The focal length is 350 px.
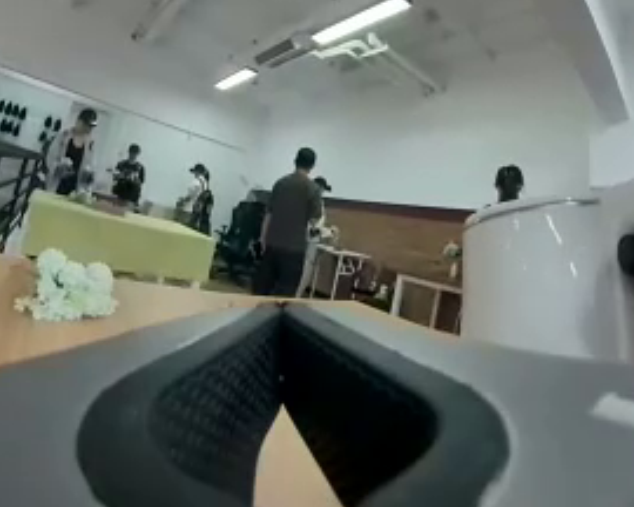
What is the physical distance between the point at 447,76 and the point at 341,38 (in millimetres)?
1578

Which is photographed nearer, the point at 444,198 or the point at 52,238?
the point at 52,238

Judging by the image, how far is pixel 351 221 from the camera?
502.3 cm

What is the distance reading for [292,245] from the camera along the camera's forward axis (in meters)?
2.803

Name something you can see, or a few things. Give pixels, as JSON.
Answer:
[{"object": "kettle", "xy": [550, 278]}]

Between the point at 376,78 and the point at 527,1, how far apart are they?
244.8 centimetres

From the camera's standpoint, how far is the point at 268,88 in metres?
5.865

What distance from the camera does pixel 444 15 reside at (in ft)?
8.801

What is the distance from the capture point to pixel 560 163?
300.1cm

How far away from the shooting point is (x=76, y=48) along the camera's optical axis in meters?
4.468

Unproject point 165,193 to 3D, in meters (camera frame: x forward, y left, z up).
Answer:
(5.865, 2.659, 0.952)

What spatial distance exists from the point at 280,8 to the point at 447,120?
2.551 metres

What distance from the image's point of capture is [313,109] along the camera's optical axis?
224.47 inches

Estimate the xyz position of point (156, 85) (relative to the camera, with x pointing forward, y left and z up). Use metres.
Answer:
(5.295, 2.844, 2.804)

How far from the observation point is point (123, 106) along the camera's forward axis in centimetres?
515.2

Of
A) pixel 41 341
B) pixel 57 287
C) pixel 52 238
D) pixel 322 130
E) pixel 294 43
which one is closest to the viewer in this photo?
pixel 41 341

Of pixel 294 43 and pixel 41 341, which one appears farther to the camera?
pixel 294 43

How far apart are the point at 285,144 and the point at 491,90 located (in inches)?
148.39
